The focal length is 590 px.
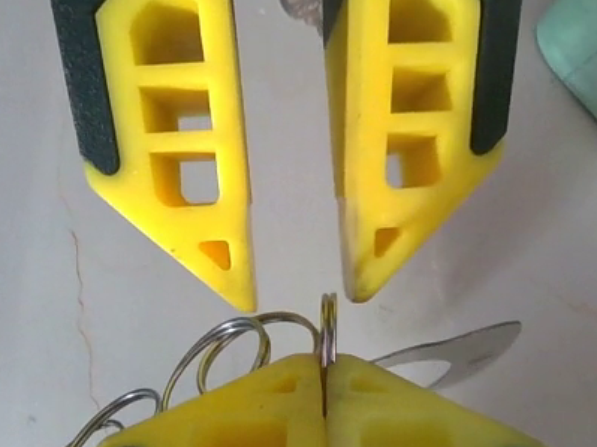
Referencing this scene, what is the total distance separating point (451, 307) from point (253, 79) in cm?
17.4

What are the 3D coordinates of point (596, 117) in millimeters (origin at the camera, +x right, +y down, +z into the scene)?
(204, -73, 391)

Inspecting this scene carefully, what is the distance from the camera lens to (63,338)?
28.3 centimetres

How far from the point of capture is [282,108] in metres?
0.345

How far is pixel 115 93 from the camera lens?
0.298ft

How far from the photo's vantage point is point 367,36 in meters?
0.091

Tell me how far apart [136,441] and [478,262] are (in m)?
0.302

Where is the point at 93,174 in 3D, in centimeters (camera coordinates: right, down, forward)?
(-3.3, -0.8, 9.5)

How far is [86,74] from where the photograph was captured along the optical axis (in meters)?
0.089

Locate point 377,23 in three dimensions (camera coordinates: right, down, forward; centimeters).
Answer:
(1.3, -3.2, 9.0)

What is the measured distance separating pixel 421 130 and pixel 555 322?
0.289 meters

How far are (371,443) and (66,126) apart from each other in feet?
0.935

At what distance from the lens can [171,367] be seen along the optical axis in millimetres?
290

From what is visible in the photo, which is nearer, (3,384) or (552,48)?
(3,384)

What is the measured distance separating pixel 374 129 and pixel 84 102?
4.6 centimetres

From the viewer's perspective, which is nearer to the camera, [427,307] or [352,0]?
[352,0]

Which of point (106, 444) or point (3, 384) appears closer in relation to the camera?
point (106, 444)

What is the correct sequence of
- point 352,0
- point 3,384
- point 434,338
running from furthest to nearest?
point 434,338 → point 3,384 → point 352,0

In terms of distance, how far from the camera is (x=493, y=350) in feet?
1.083

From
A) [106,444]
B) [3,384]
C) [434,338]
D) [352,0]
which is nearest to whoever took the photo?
[106,444]

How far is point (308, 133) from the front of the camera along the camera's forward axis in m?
0.344

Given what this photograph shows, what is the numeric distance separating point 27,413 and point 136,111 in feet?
0.745

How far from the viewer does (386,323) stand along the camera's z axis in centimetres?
32.1
